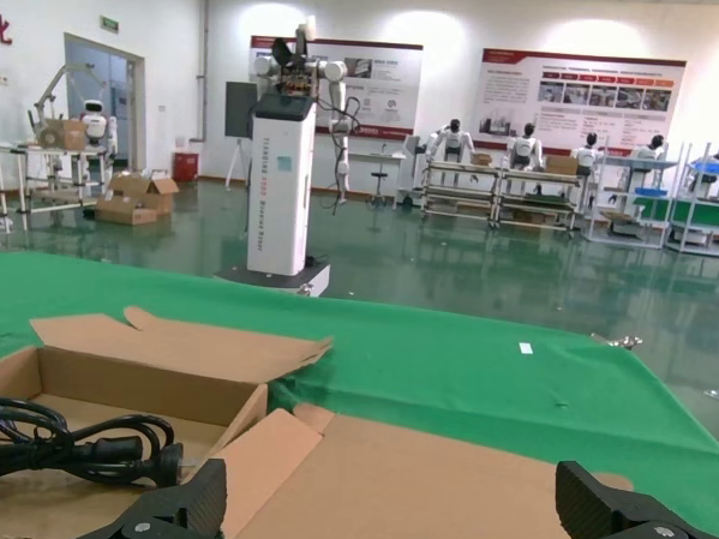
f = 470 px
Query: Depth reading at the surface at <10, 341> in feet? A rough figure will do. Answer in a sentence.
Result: Seen from the camera, the surface at <10, 341> lies at a depth of 2 feet.
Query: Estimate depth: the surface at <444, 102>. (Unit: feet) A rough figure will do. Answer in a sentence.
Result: Measured from the camera, the surface at <444, 102> is 21 feet away.
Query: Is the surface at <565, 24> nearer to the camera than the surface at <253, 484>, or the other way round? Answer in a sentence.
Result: Of the surface at <253, 484> and the surface at <565, 24>, the one in front from the camera's view is the surface at <253, 484>.
